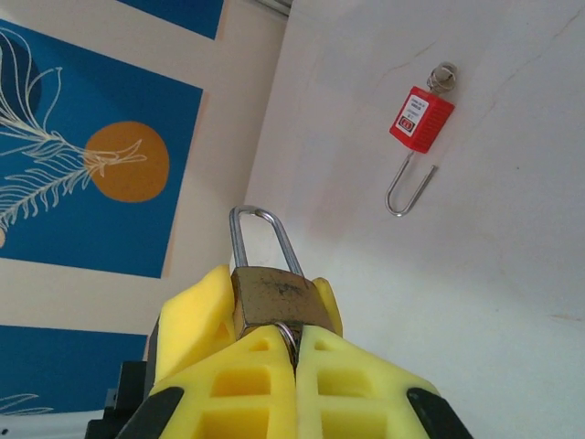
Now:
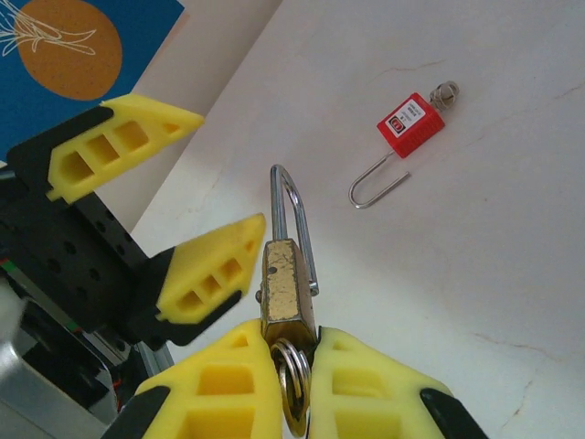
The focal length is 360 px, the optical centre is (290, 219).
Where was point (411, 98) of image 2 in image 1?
[411, 93]
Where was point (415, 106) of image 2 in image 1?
[417, 100]
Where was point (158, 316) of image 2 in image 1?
hidden
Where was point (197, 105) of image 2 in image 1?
[242, 165]
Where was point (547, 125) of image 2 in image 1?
[556, 68]
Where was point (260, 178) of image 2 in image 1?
[308, 215]
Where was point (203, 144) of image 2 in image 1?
[256, 199]
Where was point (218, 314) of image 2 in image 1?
hidden
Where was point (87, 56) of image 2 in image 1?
[141, 162]
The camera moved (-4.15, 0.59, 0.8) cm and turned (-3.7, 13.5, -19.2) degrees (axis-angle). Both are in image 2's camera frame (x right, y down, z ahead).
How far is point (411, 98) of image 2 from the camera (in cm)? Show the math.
Same point in image 1: (411, 93)
Lens distortion: small
Without the rotation = (411, 93) rotated by (3.7, -13.5, 19.2) degrees = (361, 107)
Disparity in x = 361 - 411 = -50 px
Pixels from centre = 361 - 290 = 71 px
Depth = (focal length * move right - pixels from centre * move ahead) / disparity = (360 * (-4.15) - 71 * 0.8) / (-50) = (-1494 - 56.8) / (-50) = -1550.8 / (-50) = 31.0 cm
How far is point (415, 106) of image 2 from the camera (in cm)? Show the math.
Same point in image 1: (417, 100)
Lens distortion: small
Without the rotation = (417, 100) rotated by (3.7, -13.5, 19.2) degrees = (364, 116)
Disparity in x = 364 - 415 = -51 px
Pixels from centre = 364 - 290 = 74 px
Depth = (focal length * move right - pixels from centre * move ahead) / disparity = (360 * (-4.15) - 74 * 0.8) / (-51) = (-1494 - 59.2) / (-51) = -1553.2 / (-51) = 30.5 cm
